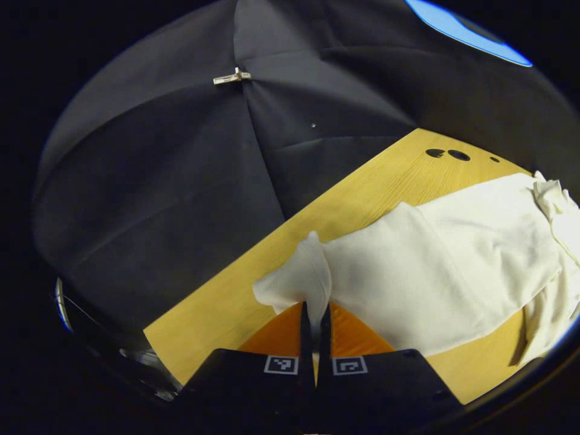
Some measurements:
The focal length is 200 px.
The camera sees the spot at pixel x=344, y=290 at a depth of 0.134 m.
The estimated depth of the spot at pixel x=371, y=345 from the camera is 0.071 m.
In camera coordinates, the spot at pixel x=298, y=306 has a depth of 0.124 m.
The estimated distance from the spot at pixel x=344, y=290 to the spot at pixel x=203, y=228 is 0.354 m.
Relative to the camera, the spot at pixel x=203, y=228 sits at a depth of 0.399 m.
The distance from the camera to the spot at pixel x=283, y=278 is 0.146 m.
